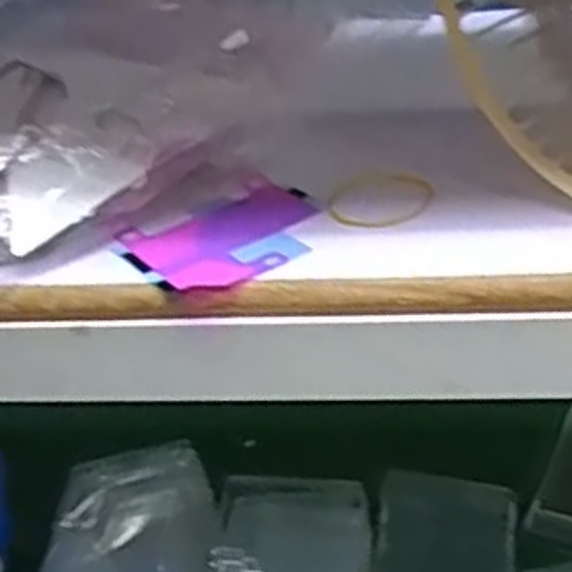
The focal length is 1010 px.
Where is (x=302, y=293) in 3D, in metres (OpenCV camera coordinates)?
(0.006, 0.003, 0.373)

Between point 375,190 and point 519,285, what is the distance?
3.31 inches

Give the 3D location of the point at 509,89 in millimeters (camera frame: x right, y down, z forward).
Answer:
(89, -78, 404)

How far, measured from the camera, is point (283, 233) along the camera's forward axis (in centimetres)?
40.1

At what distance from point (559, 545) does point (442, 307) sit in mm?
251

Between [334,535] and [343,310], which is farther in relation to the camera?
[334,535]

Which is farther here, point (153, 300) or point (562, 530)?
point (562, 530)

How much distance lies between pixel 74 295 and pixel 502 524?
284mm

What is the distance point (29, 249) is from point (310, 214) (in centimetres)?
11.2

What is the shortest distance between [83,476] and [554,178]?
29.4cm

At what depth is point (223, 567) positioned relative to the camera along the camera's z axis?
0.487 metres

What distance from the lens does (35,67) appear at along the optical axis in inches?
16.73

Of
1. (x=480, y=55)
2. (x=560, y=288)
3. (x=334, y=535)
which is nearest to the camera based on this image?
(x=560, y=288)

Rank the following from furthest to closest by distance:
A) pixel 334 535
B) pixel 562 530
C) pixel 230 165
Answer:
pixel 562 530 → pixel 334 535 → pixel 230 165

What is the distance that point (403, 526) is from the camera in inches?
21.93

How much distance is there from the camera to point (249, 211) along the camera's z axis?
424 mm

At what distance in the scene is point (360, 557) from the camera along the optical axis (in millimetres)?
510

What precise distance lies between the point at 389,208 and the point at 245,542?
0.190 meters

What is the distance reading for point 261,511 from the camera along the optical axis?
1.658ft

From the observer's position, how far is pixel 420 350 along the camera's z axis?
24.19 inches

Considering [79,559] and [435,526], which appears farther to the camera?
[435,526]

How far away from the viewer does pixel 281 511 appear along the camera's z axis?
0.506m

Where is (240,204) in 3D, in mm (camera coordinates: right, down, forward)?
(-19, -34, 429)
